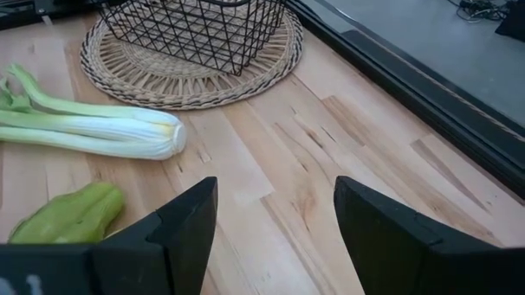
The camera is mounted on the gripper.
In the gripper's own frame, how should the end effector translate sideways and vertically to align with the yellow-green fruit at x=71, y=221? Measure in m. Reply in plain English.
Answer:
The alignment correction needed for the yellow-green fruit at x=71, y=221 in the tool frame is 0.160 m to the left and 0.088 m down.
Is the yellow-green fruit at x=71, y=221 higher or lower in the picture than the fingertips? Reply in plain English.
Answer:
The yellow-green fruit at x=71, y=221 is lower in the picture.
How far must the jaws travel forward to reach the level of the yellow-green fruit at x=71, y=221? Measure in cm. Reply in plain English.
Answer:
Along the gripper's pointing direction, the yellow-green fruit at x=71, y=221 lies ahead of the fingertips by 9.6 cm.
